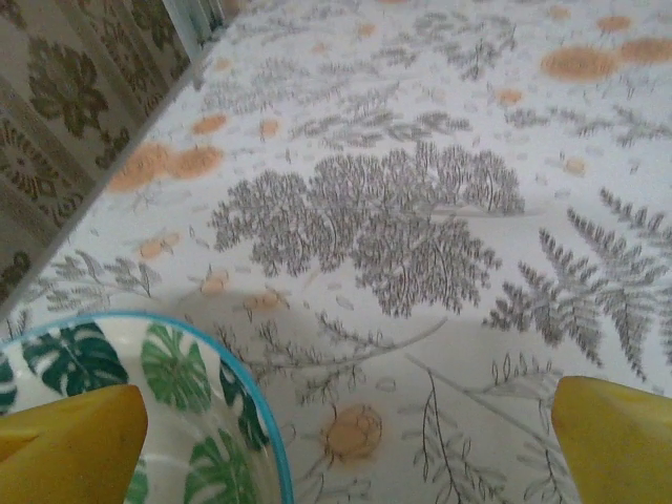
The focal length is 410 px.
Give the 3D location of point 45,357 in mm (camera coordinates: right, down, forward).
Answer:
(-86, 31, 118)

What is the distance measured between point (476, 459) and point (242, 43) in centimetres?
34.7

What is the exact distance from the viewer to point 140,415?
0.09 metres

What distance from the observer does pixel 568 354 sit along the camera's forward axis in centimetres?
14.3

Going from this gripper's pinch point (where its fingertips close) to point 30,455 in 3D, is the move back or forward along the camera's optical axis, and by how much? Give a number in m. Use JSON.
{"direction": "back", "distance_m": 0.030}

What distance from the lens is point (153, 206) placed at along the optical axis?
9.07 inches

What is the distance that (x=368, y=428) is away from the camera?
139 millimetres

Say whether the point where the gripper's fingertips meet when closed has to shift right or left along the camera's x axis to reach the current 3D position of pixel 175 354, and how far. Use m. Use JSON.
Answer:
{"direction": "left", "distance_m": 0.047}

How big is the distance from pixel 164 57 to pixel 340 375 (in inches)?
15.26

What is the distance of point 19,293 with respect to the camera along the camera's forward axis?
0.21m

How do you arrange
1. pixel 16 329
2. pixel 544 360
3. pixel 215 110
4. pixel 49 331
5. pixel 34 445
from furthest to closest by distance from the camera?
pixel 215 110
pixel 16 329
pixel 544 360
pixel 49 331
pixel 34 445

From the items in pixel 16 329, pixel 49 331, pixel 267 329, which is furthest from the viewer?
pixel 16 329

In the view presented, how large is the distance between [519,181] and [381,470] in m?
0.14

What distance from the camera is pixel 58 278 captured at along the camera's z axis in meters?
0.21

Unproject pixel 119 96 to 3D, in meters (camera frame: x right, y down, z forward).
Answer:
(-0.192, -0.136, 0.353)

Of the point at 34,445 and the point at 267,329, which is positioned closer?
the point at 34,445

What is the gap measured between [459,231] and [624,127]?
0.11m

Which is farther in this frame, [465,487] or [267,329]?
[267,329]

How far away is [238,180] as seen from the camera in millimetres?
232

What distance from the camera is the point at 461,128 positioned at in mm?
227

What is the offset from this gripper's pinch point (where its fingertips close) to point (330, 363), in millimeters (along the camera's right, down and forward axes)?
(-5, 8, 62)

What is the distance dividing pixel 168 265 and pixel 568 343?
0.18 m

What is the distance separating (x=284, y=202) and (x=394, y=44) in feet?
0.54

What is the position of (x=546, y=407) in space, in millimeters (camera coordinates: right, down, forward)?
(68, 51, 133)

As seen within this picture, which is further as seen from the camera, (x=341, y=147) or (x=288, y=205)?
(x=341, y=147)

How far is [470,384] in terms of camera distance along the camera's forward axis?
142 millimetres

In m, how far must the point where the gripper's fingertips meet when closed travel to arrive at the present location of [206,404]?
0.04
